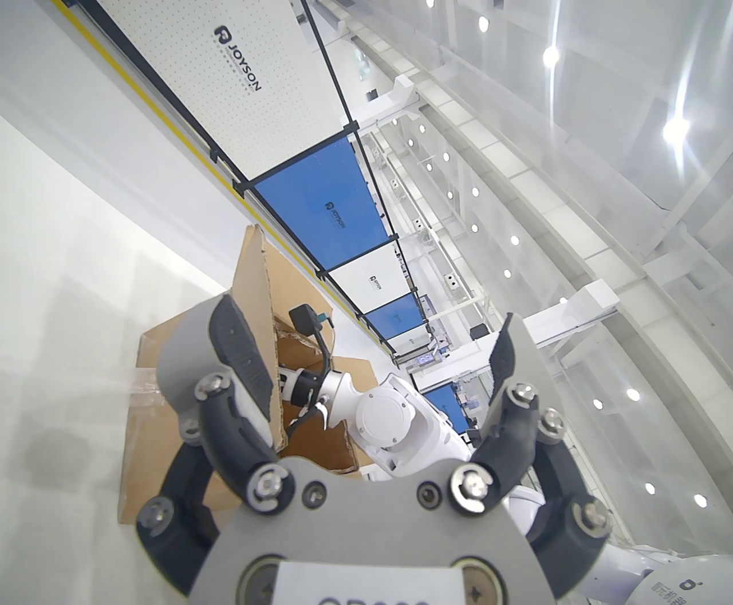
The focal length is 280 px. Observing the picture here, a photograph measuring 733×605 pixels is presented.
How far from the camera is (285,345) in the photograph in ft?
1.64

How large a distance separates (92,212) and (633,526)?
38.235ft

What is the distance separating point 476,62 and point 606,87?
457.3cm

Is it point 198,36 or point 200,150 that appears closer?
point 198,36

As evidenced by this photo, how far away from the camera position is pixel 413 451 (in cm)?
33.9

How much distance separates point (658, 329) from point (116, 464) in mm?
8627

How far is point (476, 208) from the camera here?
959.5cm

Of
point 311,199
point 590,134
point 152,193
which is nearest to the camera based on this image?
point 152,193

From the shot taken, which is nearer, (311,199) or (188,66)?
(188,66)

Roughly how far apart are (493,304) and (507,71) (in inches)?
285.98

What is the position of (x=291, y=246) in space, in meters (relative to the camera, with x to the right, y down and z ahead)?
(-0.888, -0.614, 2.978)

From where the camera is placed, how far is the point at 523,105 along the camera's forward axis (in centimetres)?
793.2

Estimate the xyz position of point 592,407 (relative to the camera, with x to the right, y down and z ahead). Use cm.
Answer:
(655.0, 315.3, 786.4)

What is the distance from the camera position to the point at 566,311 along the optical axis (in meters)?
6.79

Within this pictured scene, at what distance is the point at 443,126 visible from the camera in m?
9.63

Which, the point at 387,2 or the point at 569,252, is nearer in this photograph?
the point at 569,252

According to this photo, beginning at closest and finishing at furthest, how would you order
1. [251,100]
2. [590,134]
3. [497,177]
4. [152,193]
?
1. [152,193]
2. [251,100]
3. [590,134]
4. [497,177]

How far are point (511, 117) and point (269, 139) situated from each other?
9.42m

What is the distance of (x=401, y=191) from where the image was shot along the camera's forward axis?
391.89 inches

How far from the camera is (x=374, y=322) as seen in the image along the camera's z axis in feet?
16.29

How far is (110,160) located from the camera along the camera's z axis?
3.871 feet

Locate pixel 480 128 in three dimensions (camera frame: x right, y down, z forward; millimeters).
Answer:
(3605, -5879, 8993)

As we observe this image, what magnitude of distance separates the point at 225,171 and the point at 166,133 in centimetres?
57.4
